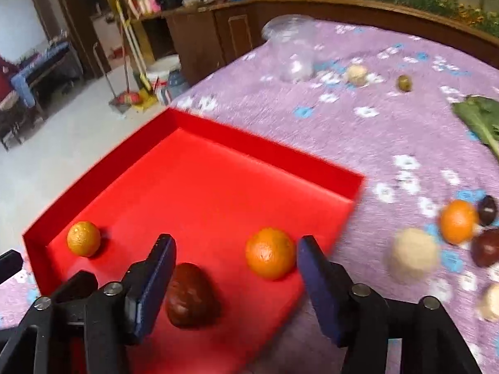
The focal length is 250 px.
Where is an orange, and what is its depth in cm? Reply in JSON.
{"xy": [271, 254], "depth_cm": 15.1}
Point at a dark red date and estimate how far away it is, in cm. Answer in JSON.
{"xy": [192, 295], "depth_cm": 14.1}
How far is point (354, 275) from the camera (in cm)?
15.3
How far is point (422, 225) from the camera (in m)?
0.162
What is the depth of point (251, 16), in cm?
123.3
